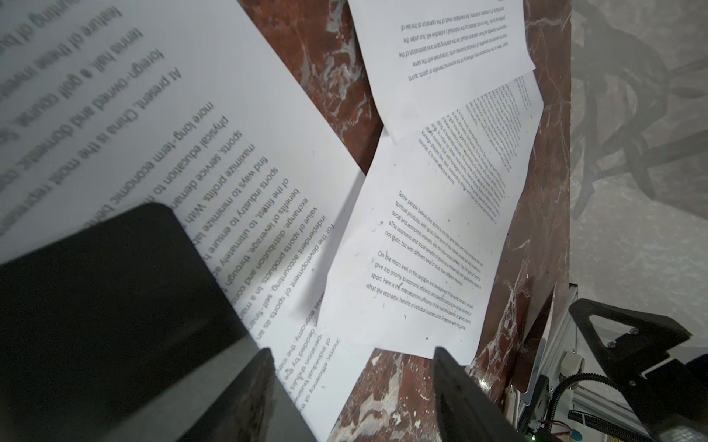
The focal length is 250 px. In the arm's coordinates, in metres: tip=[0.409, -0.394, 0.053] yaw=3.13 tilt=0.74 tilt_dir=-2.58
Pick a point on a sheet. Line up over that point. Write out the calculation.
Sheet: pixel (416, 260)
Spot straight below the gripper: (304, 324)
Offset right in the picture: about 0.088 m
Offset up in the picture: about 0.017 m
Picture right, in the arm's axes = (cos(yaw), sin(yaw)) = (cos(3.13), sin(3.13)) = (-1.000, 0.012)
Picture up, in the arm's axes = (-sin(yaw), cos(yaw)) = (-0.012, -1.000)
Move = offset right * picture right + offset up * picture up = 0.088 * (-1.000, 0.012) + 0.017 * (-0.012, -1.000) = (-0.088, -0.016) m
Target = tip + move = (0.409, -0.394) + (-0.088, -0.016) = (0.321, -0.410) m
Length of the move = sqrt((-0.088)^2 + (-0.016)^2) = 0.089 m
Lined up before moving (within 0.02 m)? 0.089 >= 0.02, so no
